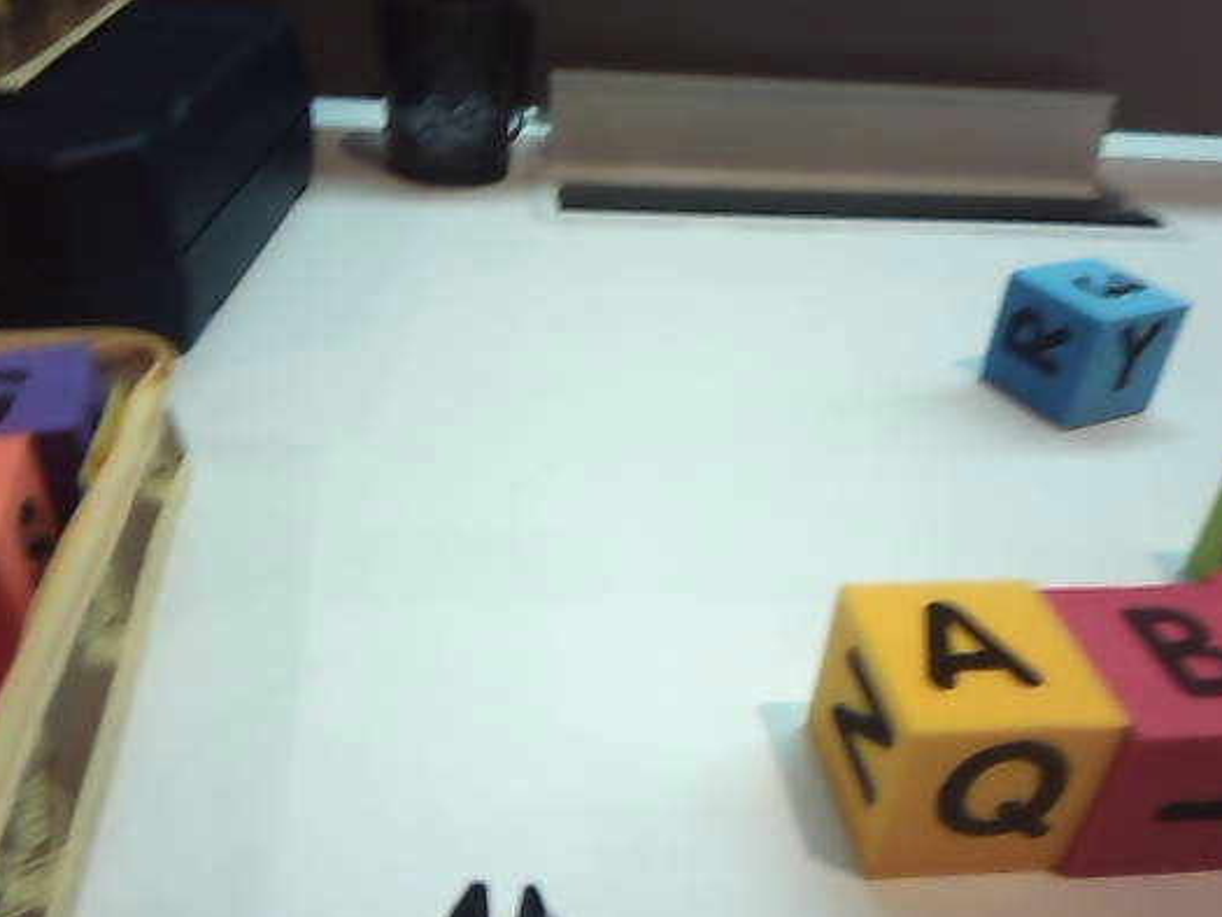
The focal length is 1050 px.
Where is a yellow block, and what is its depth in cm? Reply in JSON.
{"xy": [964, 727], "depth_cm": 22.6}
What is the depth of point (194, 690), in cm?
28.7
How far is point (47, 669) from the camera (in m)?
0.227
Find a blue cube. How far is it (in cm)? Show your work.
Position in the image: (1083, 336)
Edge pixels: (1003, 310), (1160, 375)
Size in the image = √((1160 − 1003)² + (375 − 310)²) = 170 px
Physical size ≈ 6.9 cm
Distance = focal length × physical size ÷ size in the image = 1050 × 6.9 ÷ 170 = 42.6 cm
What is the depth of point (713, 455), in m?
0.403
